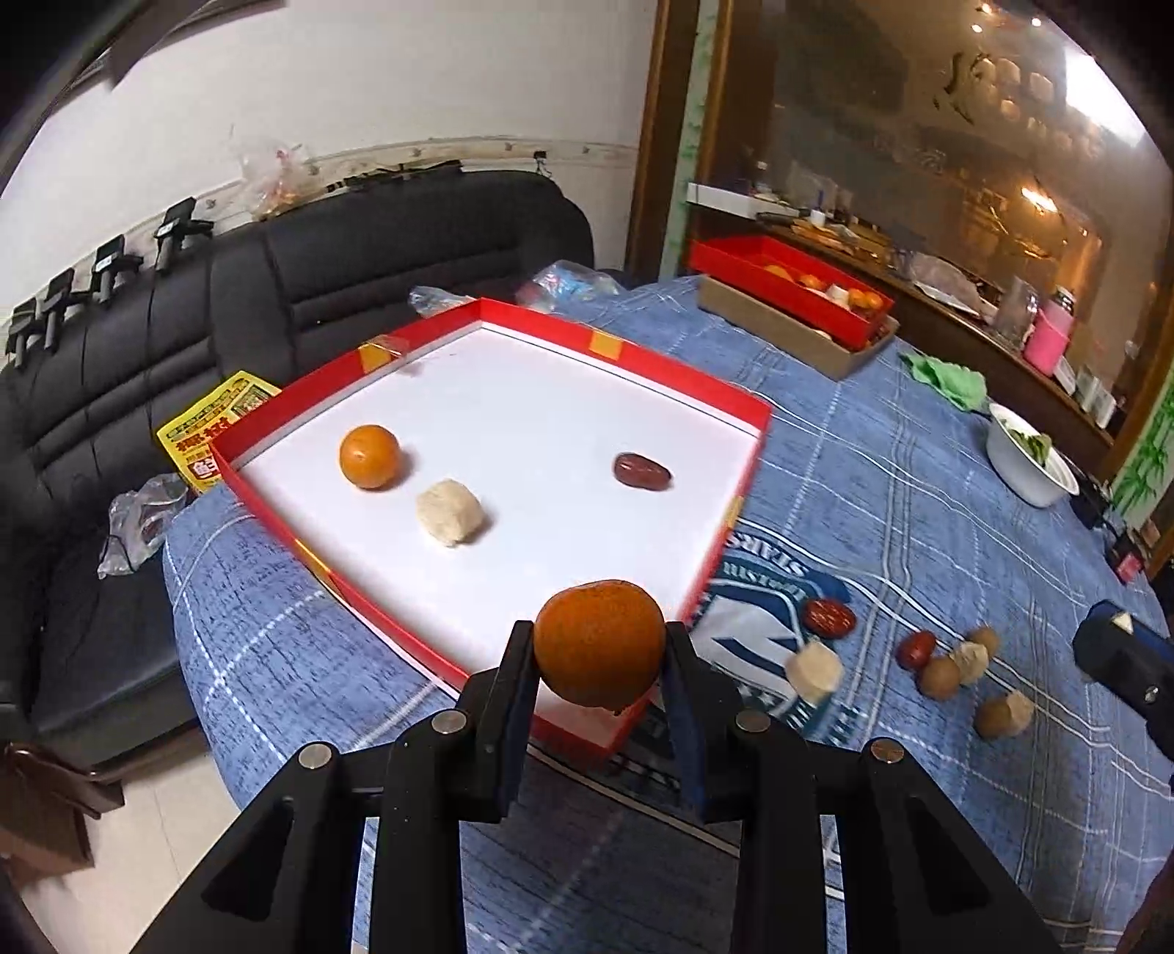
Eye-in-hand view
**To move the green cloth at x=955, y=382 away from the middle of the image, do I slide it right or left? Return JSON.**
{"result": "right"}

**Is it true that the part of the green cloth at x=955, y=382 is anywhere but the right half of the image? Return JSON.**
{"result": "no"}

